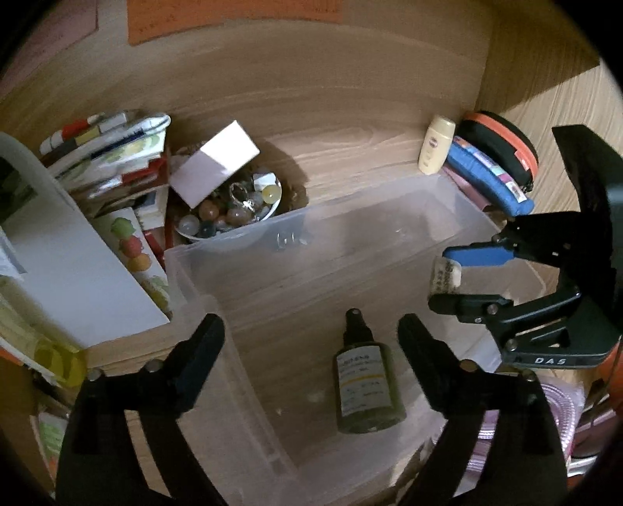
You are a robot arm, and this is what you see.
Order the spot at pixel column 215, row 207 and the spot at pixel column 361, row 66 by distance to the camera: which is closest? The spot at pixel column 215, row 207.
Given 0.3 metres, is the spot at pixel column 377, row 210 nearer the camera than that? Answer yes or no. Yes.
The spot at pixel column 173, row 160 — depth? ~0.166 metres.
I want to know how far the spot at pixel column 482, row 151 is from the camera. ~0.299 metres.
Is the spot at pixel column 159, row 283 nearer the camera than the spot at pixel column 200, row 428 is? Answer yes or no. No.
